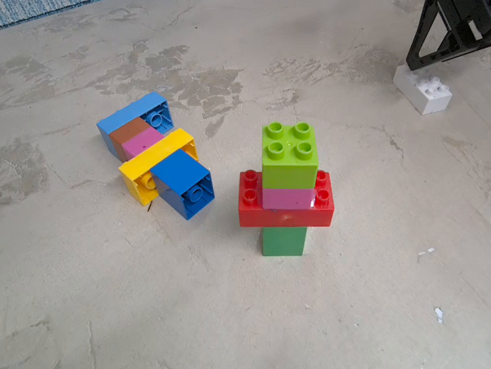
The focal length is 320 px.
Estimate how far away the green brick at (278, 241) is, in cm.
23.8
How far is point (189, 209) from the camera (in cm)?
26.3
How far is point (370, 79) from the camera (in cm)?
38.3
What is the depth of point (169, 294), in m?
0.230
